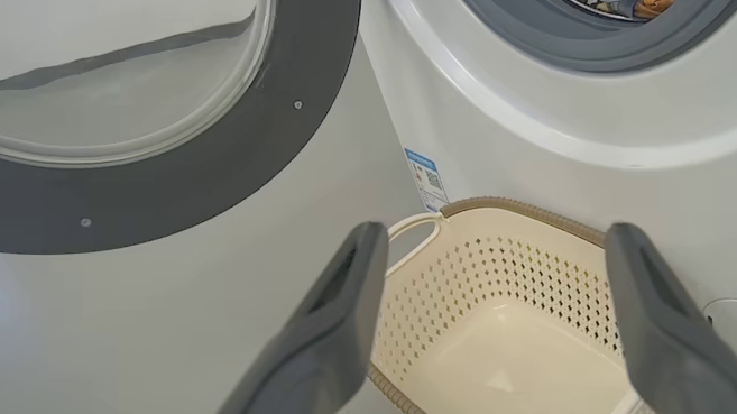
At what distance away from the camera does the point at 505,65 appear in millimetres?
466

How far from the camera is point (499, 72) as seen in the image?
0.478 metres

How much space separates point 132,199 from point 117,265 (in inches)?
18.05

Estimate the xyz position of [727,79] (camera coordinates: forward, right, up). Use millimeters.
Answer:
(295, 221, 77)

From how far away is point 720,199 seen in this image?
333 millimetres

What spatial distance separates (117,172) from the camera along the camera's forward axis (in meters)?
0.507

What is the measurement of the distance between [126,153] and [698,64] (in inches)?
17.88

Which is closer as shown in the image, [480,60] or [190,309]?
[480,60]

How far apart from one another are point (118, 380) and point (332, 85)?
1.485ft

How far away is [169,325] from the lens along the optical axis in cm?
78.0

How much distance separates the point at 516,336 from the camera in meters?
0.580

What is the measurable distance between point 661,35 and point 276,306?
1.859 ft

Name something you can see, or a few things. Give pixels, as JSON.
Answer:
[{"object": "basket", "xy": [423, 408]}]

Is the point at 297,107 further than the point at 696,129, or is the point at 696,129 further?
the point at 297,107

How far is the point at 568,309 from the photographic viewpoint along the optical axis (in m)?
0.541

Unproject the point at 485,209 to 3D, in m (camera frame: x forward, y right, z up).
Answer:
(0.559, 0.123, -0.005)

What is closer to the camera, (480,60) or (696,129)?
(696,129)

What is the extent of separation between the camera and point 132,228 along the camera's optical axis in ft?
1.773
